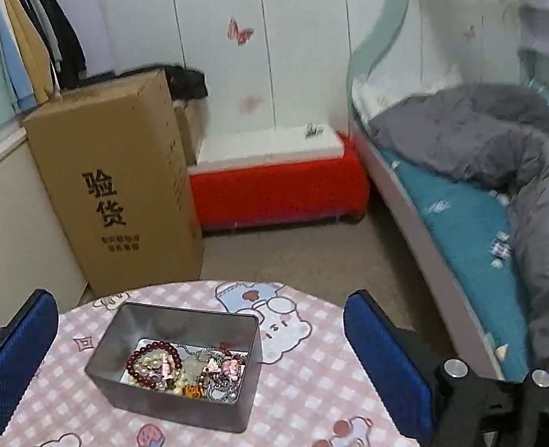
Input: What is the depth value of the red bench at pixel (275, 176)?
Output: 149.1 centimetres from the camera.
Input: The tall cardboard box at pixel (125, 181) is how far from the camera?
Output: I'd say 106.7 centimetres.
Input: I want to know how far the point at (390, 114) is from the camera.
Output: I'd say 140.1 centimetres.
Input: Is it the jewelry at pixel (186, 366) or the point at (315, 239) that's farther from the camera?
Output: The point at (315, 239) sits farther back.
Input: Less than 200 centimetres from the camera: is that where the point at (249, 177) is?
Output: yes
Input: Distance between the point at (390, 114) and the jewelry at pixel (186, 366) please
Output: My estimate is 134.9 centimetres.
